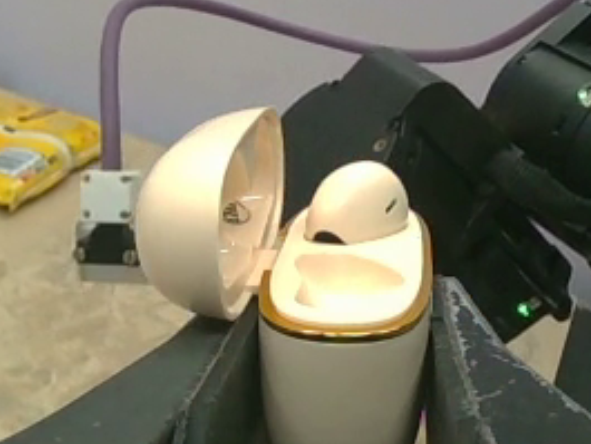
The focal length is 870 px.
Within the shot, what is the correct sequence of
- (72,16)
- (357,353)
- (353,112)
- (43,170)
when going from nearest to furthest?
(357,353) → (353,112) → (43,170) → (72,16)

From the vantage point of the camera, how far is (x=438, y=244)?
0.889 ft

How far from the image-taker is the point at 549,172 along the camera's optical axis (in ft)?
0.966

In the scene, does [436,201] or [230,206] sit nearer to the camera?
[230,206]

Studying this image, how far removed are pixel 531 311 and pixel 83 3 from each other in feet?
2.357

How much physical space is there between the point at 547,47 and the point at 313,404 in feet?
0.821

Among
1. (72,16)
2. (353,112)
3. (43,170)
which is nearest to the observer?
(353,112)

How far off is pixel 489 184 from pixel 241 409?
194 millimetres

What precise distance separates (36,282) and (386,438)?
527mm

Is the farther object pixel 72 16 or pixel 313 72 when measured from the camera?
pixel 72 16

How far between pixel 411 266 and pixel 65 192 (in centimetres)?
64.3

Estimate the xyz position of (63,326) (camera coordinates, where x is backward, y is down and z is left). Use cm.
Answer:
(-56.6, 6.4, 14.2)

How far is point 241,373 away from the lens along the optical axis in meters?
0.106

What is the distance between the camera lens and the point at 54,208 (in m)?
0.703

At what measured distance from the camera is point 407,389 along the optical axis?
110 mm

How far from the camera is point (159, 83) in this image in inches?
35.18

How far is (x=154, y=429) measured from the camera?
8.6 centimetres

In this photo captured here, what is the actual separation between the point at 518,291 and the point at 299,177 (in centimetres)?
9.2

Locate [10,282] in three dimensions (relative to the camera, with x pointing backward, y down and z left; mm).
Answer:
(-599, 38, 186)

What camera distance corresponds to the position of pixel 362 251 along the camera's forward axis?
12.3cm

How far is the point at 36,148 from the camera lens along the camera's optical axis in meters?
0.733

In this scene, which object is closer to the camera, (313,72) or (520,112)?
(520,112)

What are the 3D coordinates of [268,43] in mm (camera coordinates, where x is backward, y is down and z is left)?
(-831, -171, 25)
